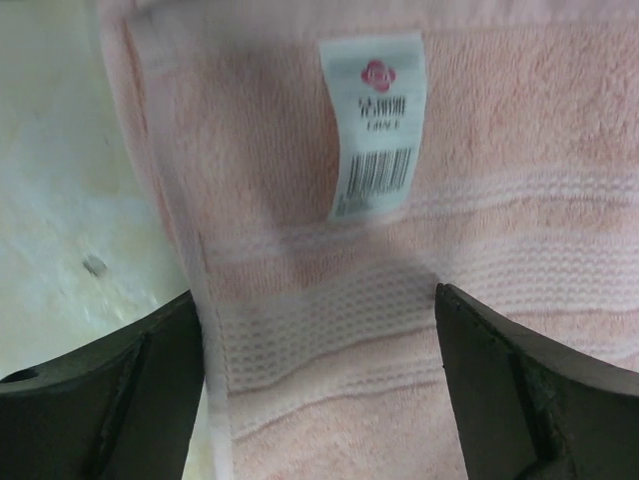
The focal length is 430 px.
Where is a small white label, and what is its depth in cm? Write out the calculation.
Location: (374, 65)
Endpoints: (371, 36), (382, 213)
Size in pixels = sqrt((382 - 371)^2 + (213 - 36)^2) = 177 px
True size: about 5.1 cm
Depth = focal length * true size / size in pixels = 430 * 5.1 / 177 = 12.4 cm
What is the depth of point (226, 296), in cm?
13.1
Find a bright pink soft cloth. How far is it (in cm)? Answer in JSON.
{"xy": [577, 84], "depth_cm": 13.6}
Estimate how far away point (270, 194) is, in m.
0.126
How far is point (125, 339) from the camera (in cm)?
9.5
